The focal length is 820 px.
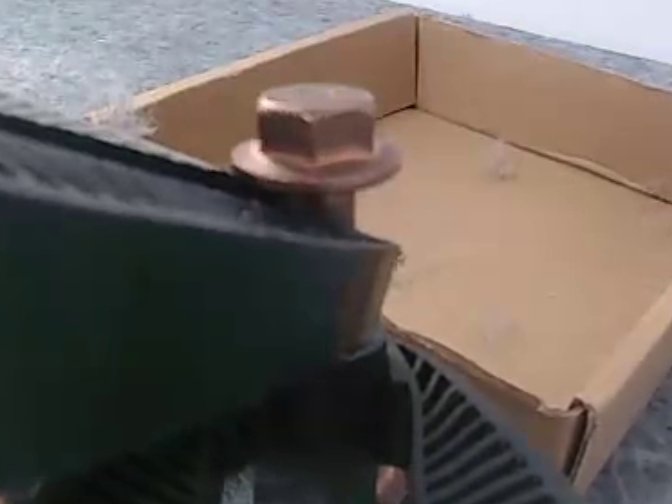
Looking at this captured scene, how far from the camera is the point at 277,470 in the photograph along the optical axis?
0.120 meters

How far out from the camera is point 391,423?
117 millimetres

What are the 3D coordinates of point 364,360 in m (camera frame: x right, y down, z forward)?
(0.004, 0.015, 0.118)

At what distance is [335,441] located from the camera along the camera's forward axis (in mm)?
119

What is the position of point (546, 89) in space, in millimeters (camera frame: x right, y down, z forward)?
(87, -67, 334)

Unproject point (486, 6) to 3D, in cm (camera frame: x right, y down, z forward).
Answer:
(8.7, -14.2, 46.3)

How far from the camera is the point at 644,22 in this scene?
42.5cm

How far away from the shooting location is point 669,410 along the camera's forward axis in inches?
9.06

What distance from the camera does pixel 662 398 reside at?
233mm

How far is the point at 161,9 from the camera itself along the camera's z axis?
1.554 ft

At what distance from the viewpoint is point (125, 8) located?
0.475 metres

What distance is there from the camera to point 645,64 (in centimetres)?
43.3

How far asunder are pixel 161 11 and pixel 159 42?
4.1 cm
